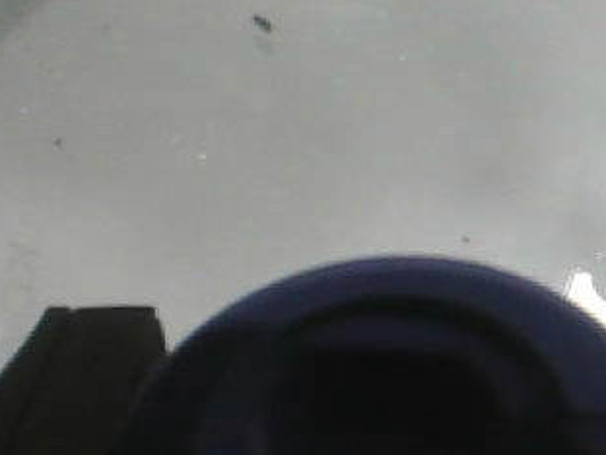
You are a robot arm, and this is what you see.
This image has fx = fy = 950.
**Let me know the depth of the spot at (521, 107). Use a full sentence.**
Seen from the camera, the spot at (521, 107) lies at a depth of 16.1 centimeters.

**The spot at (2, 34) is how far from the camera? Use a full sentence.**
Measured from the camera, the spot at (2, 34) is 16.0 centimeters away.

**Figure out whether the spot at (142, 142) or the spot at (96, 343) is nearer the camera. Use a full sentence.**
Comparing how far the spot at (96, 343) and the spot at (142, 142) are from the camera, the nearer is the spot at (96, 343).

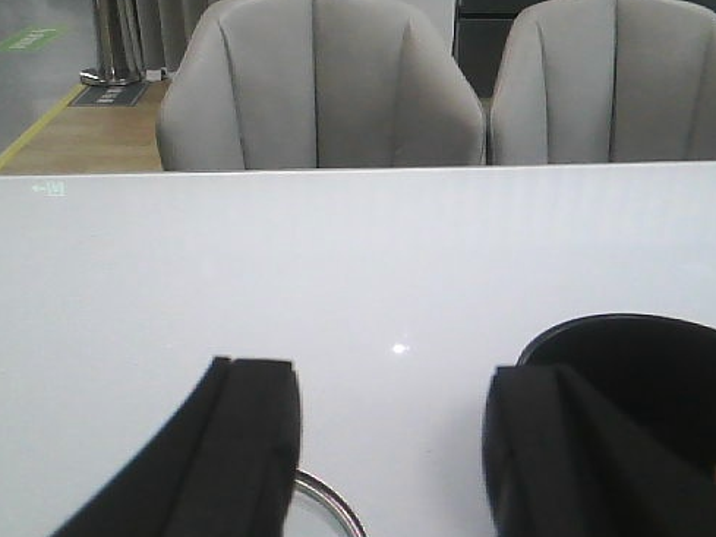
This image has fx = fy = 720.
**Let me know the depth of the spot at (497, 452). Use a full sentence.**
Seen from the camera, the spot at (497, 452) lies at a depth of 10.2 centimeters.

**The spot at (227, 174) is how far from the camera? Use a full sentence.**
Measured from the camera, the spot at (227, 174) is 87.7 centimeters away.

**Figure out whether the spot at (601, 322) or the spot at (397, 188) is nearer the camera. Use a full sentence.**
Comparing how far the spot at (397, 188) and the spot at (601, 322) are from the camera, the nearer is the spot at (601, 322).

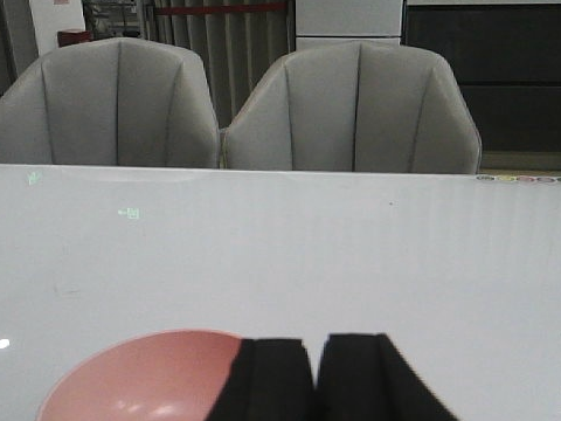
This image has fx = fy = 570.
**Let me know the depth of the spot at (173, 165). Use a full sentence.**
Seen from the camera, the spot at (173, 165) lies at a depth of 117.6 centimeters.

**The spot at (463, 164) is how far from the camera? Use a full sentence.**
Measured from the camera, the spot at (463, 164) is 100.6 centimeters away.

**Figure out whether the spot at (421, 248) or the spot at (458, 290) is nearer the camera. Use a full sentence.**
Comparing how far the spot at (458, 290) and the spot at (421, 248) are from the camera, the nearer is the spot at (458, 290).

